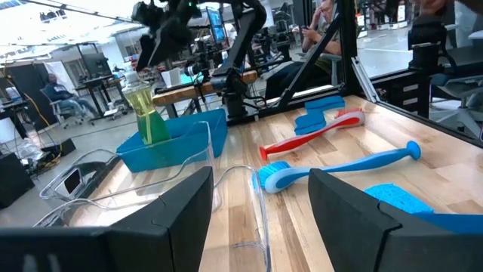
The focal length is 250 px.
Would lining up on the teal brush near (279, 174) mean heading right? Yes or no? Yes
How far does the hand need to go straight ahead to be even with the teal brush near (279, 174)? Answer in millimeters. Around 262 millimeters
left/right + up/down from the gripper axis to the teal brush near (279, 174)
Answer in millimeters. Right by 48 millimeters, down by 138 millimeters
